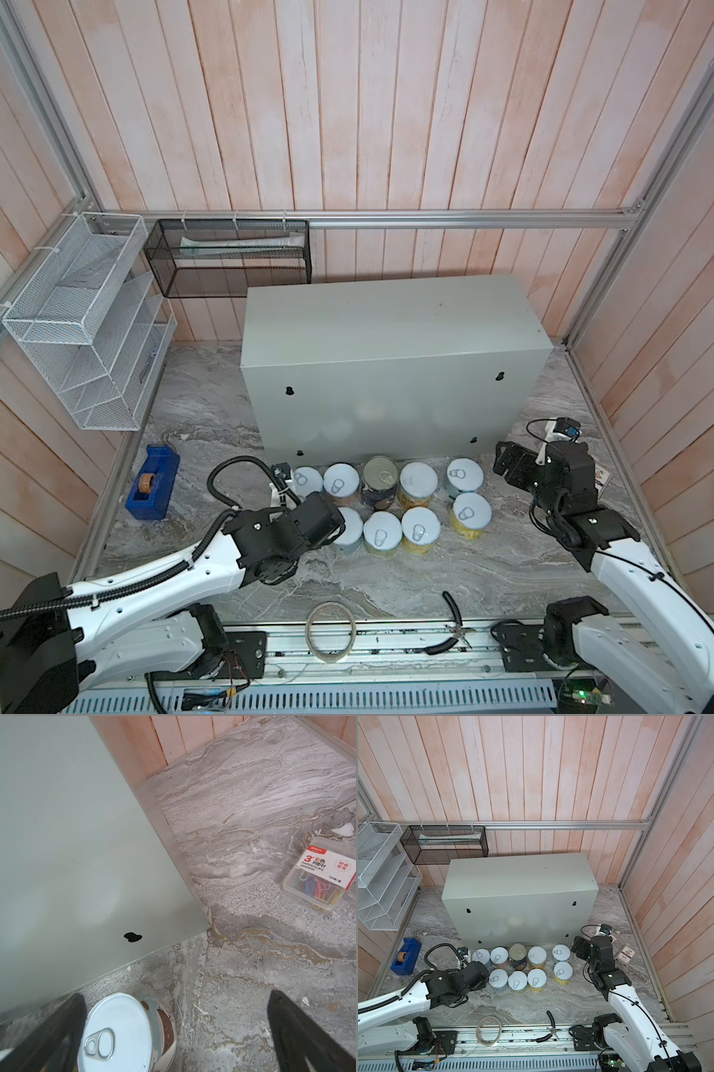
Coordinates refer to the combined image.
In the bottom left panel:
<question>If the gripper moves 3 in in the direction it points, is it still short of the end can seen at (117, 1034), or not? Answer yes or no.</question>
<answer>No.</answer>
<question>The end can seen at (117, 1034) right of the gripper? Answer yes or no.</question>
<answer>No.</answer>
